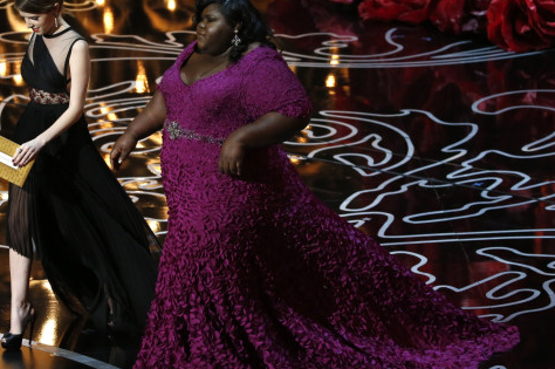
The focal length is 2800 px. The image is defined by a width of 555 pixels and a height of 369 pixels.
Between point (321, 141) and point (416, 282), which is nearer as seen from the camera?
point (416, 282)

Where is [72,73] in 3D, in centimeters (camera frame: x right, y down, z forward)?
(-65, -35, 879)

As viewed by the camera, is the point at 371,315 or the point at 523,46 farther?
the point at 523,46

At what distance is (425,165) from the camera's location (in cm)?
1302

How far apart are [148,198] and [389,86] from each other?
3.48 meters

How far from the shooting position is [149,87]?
1532 centimetres

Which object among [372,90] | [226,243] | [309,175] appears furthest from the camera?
[372,90]

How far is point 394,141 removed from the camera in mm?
13654

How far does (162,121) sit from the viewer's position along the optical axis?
883 centimetres

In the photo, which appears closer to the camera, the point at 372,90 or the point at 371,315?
the point at 371,315

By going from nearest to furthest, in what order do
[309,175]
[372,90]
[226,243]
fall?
1. [226,243]
2. [309,175]
3. [372,90]

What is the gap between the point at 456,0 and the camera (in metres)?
16.8

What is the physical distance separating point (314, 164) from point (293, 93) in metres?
4.95

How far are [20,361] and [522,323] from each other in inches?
70.3

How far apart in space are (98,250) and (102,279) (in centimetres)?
11

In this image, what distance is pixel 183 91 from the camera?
27.5ft

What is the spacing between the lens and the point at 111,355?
9074 mm

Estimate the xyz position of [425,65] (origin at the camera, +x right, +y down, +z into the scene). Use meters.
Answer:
(0.85, -0.69, 16.14)

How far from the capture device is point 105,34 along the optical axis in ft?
56.8

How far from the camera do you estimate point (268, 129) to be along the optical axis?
26.5 feet

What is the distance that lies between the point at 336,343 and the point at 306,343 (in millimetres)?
106

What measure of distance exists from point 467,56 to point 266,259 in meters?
8.10

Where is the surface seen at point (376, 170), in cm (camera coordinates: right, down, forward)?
(46, -6, 1294)
